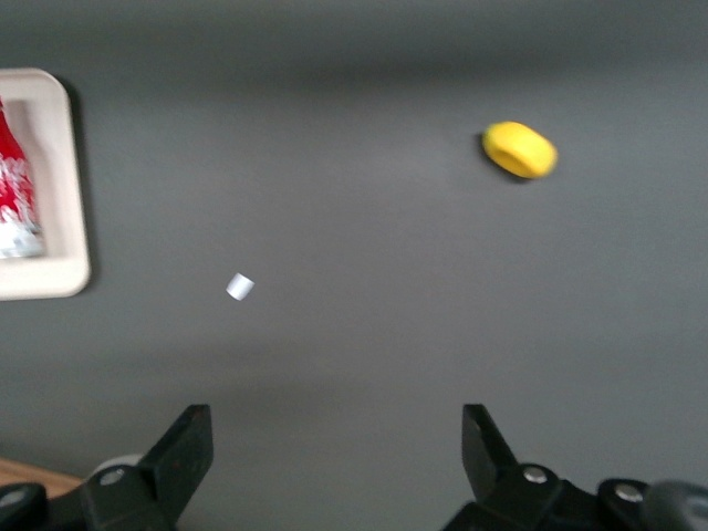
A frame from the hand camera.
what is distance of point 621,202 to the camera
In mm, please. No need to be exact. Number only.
531
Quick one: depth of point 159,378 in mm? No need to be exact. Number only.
551
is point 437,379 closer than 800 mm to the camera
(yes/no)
Yes.
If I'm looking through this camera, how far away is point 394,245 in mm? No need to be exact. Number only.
544
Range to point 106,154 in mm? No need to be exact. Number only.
529
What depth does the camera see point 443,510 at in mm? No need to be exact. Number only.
571
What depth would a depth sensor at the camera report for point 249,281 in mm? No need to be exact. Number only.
539
